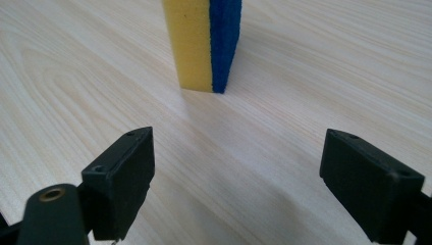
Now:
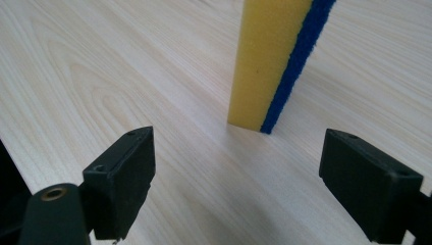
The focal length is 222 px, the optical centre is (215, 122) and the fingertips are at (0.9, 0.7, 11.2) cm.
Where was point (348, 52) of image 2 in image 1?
[304, 13]
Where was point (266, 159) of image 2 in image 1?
[226, 121]
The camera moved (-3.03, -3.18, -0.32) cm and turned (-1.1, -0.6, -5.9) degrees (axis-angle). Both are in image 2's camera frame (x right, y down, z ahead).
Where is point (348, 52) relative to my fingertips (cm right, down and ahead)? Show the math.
Match in image 1: (304, 13)
Lens distortion: small
Without the rotation = (304, 13) rotated by (1.1, 0.6, 5.9) degrees = (319, 17)
Shift in y = 17 − 52 = -35 px
Pixels from centre = 17 − 122 = -105 px
Depth = (focal length × move down − pixels from centre × move ahead) / shift = (222 × (-3.18) − (-105) × (-0.32)) / (-35) = (-705.96 − 33.6) / (-35) = -739.56 / (-35) = 21.1 cm
Right of the camera ≈ 12.8 cm
Down from the camera ≈ -6.7 cm
Offset = (right, down, depth) − fingertips = (12.8, -6.7, 21.1) − (0.9, 0.7, 11.2) = (11.9, -7.4, 9.9) cm
Would closing now pinch that exact spot? no
